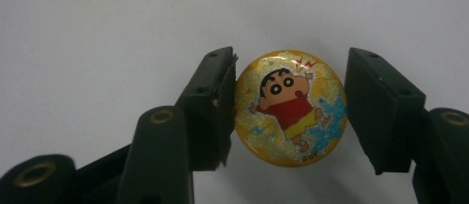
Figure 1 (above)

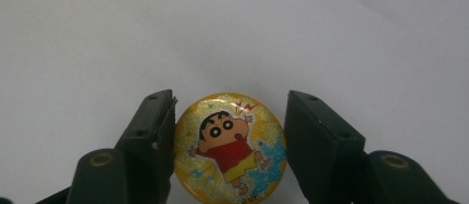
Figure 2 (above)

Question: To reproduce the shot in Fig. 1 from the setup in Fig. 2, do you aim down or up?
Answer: down

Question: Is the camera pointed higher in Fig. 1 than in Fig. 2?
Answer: no

